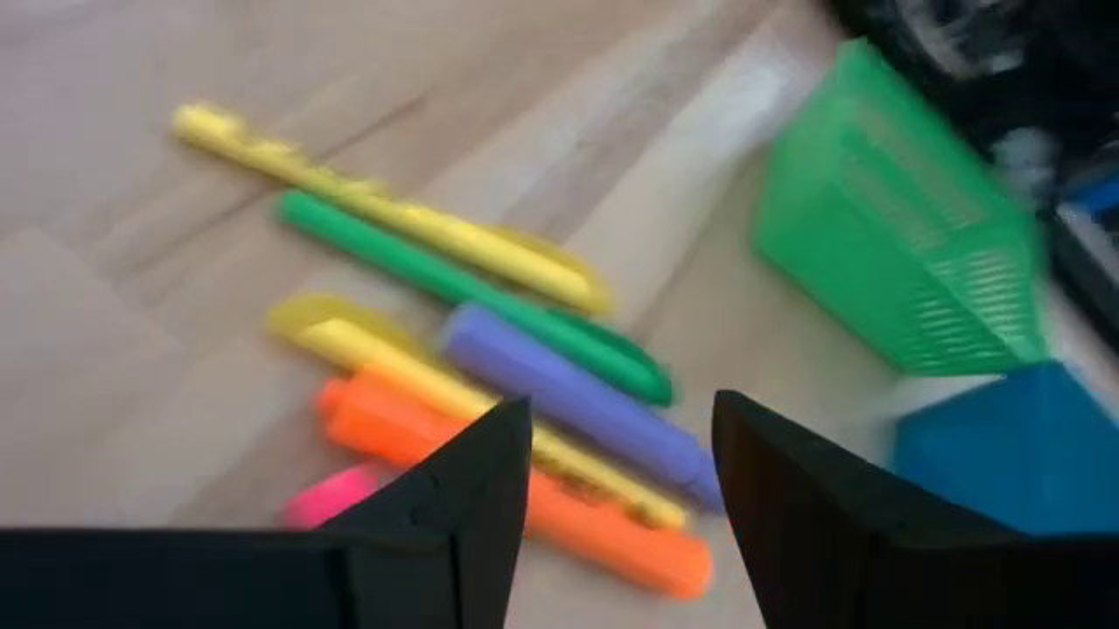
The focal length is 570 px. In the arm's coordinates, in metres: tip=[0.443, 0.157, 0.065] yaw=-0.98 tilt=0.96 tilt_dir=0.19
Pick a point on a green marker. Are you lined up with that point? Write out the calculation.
Green marker: at (612, 357)
Where the gripper would land if lowered straight down: (485, 478)
Gap right in the picture ≈ 0.039 m
Gap up in the picture ≈ 0.041 m
Picture right, in the arm's axes = (cos(yaw), sin(yaw)) = (cos(-0.98), sin(-0.98)) = (0.557, -0.830)
Picture up, in the arm's axes = (-sin(yaw), cos(yaw)) = (0.830, 0.557)
Move = gap right × picture right + gap up × picture up = 0.039 × (0.557, -0.830) + 0.041 × (0.830, 0.557) = (0.056, -0.010) m
New position = tip + move = (0.443, 0.157) + (0.056, -0.010) = (0.499, 0.147) m
Distance to move = √(0.056² + (-0.010)²) = 0.057 m
Lined up (within 0.02 m)? 0.057 ≥ 0.02, so no
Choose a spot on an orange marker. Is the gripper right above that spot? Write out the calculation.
Orange marker: at (382, 425)
Where the gripper would land if lowered straight down: (485, 478)
Gap right in the picture ≈ -0.033 m
Gap up in the picture ≈ 0.006 m
Picture right, in the arm's axes = (cos(yaw), sin(yaw)) = (cos(-0.98), sin(-0.98)) = (0.557, -0.830)
Picture up, in the arm's axes = (-sin(yaw), cos(yaw)) = (0.830, 0.557)
Move = gap right × picture right + gap up × picture up = -0.033 × (0.557, -0.830) + 0.006 × (0.830, 0.557) = (-0.013, 0.031) m
New position = tip + move = (0.443, 0.157) + (-0.013, 0.031) = (0.430, 0.188) m
Distance to move = √((-0.013)² + 0.031²) = 0.034 m
Lined up (within 0.02 m)? 0.034 ≥ 0.02, so no
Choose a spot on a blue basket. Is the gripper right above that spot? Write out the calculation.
Blue basket: at (1007, 448)
Where the gripper would land if lowered straight down: (485, 478)
Gap right in the picture ≈ 0.194 m
Gap up in the picture ≈ 0.022 m
Picture right, in the arm's axes = (cos(yaw), sin(yaw)) = (cos(-0.98), sin(-0.98)) = (0.557, -0.830)
Picture up, in the arm's axes = (-sin(yaw), cos(yaw)) = (0.830, 0.557)
Move = gap right × picture right + gap up × picture up = 0.194 × (0.557, -0.830) + 0.022 × (0.830, 0.557) = (0.126, -0.149) m
New position = tip + move = (0.443, 0.157) + (0.126, -0.149) = (0.569, 0.008) m
Distance to move = √(0.126² + (-0.149)²) = 0.195 m
Lined up (within 0.02 m)? 0.195 ≥ 0.02, so no
